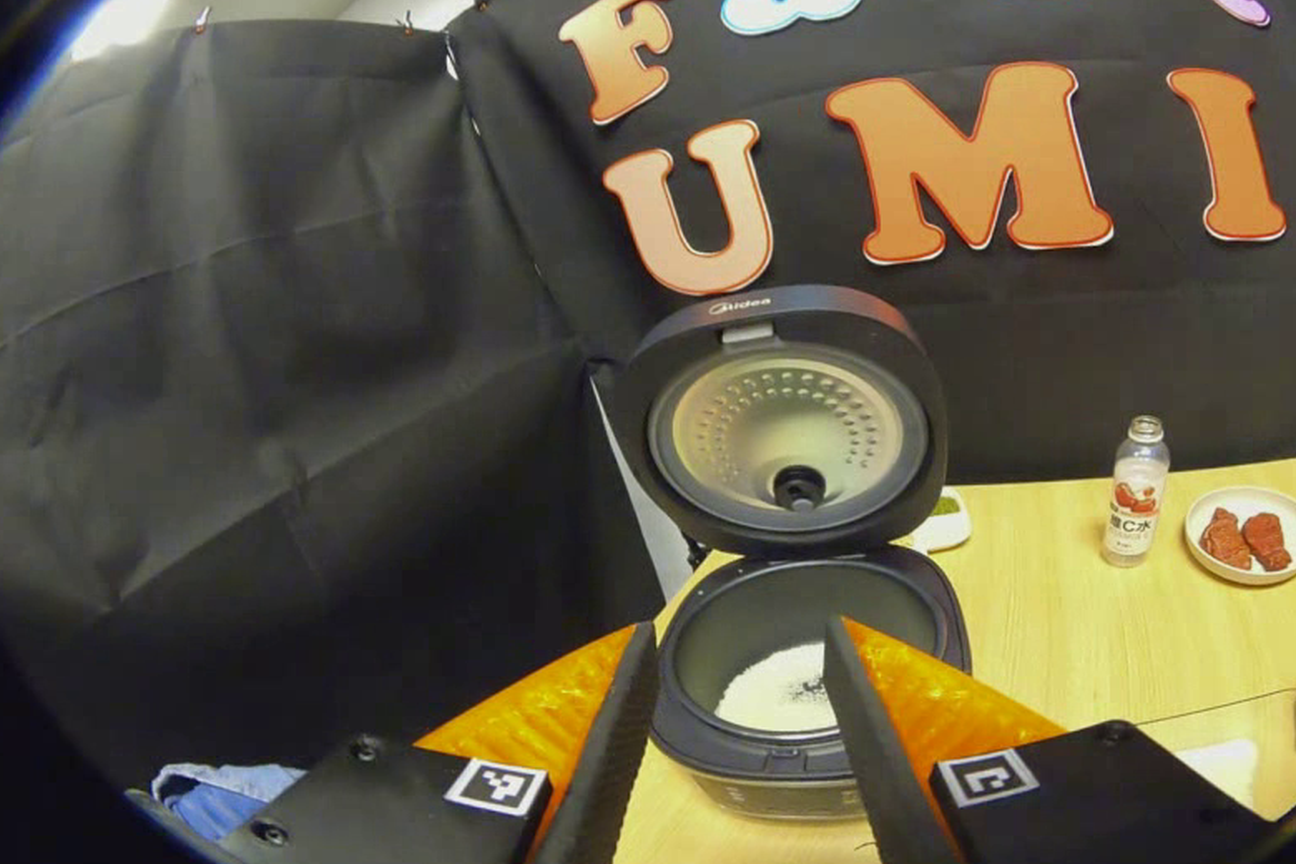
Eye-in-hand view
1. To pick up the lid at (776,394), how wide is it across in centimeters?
23.0
